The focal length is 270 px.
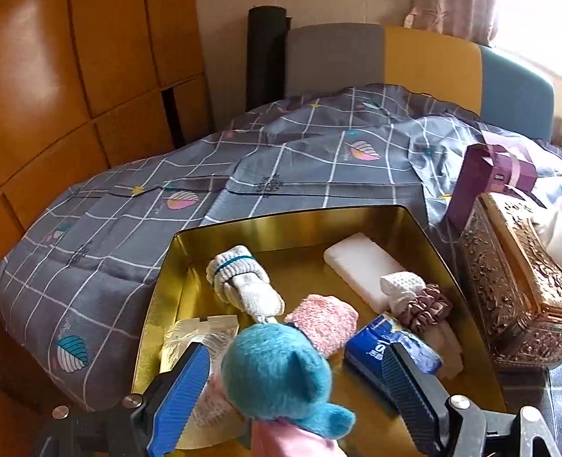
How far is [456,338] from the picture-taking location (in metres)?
0.193

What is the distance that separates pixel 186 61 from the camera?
110.0cm

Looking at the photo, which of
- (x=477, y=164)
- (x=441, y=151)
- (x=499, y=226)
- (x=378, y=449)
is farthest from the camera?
(x=441, y=151)

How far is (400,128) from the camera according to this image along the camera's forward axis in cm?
57.4

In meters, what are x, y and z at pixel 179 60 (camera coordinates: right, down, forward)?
(-0.477, -0.807, 1.054)

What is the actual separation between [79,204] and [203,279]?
0.517 meters

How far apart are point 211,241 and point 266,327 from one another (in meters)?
0.192

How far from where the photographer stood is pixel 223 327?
22.1 centimetres

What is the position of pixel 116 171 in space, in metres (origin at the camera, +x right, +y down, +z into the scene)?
(-0.472, -0.180, 0.681)

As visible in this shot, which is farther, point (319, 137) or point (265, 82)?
point (265, 82)

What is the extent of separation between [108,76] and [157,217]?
715 millimetres

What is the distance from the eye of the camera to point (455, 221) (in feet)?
1.128

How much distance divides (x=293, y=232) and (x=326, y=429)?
0.228m

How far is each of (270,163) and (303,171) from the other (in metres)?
0.064

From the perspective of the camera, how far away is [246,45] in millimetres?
1160

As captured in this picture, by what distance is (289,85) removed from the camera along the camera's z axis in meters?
0.995

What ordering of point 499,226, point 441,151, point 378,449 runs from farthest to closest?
point 441,151, point 499,226, point 378,449

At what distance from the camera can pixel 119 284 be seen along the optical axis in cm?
32.7

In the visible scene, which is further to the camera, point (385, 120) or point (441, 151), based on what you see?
point (385, 120)

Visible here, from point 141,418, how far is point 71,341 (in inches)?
12.31

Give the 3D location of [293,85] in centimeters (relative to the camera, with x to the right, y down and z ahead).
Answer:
(4.2, -57.3, 99.0)

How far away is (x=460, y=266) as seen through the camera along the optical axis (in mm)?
275
